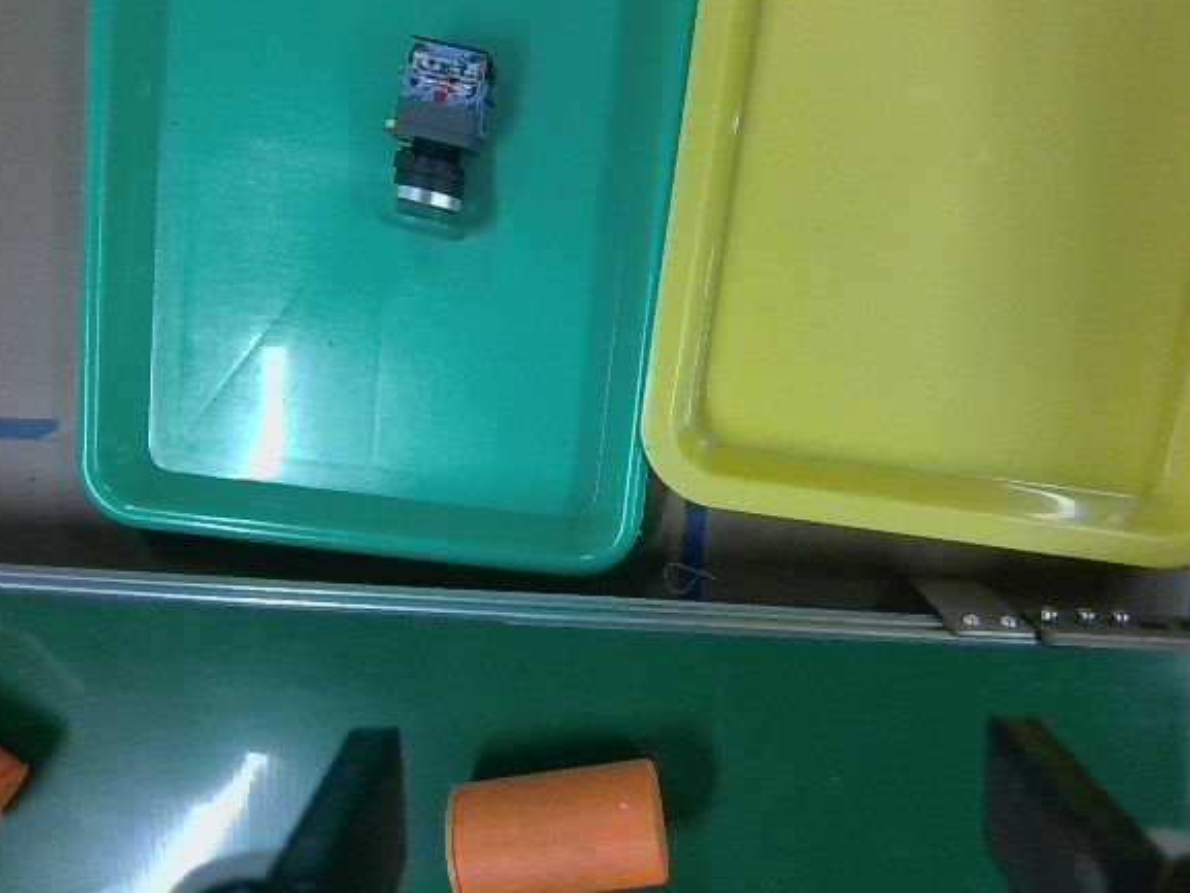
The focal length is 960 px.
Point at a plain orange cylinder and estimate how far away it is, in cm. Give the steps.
Pixel: (559, 823)
Endpoints: (446, 849), (663, 820)
Size in the image = √((663 - 446)² + (849 - 820)²) = 219 px
Actual size ≈ 8.3 cm
Distance = focal length · actual size / size in the image = 960 · 8.3 / 219 = 36.4 cm
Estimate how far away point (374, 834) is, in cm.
12.9
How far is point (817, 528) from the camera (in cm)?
44.6
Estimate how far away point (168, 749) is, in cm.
39.1
